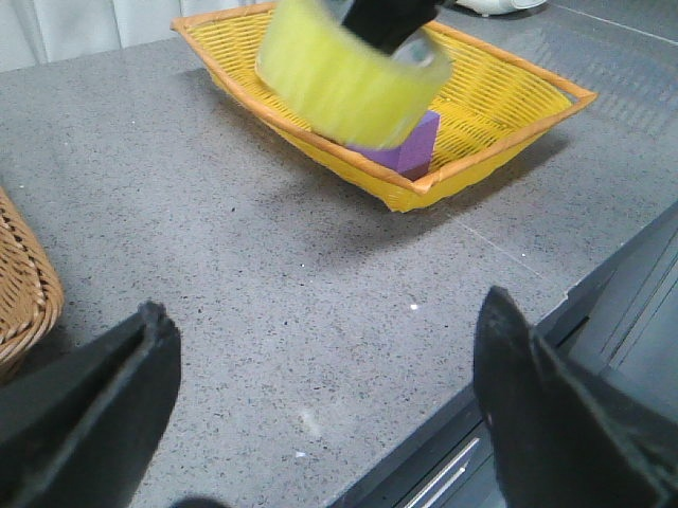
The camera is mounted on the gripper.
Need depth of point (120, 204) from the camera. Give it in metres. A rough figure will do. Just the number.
0.46
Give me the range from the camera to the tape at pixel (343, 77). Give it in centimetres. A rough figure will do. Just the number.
27
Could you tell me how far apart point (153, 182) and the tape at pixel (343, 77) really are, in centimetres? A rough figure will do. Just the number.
28
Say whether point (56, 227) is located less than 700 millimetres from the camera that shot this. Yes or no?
yes
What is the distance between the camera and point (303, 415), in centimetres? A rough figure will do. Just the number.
32
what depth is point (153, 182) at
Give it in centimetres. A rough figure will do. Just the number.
48
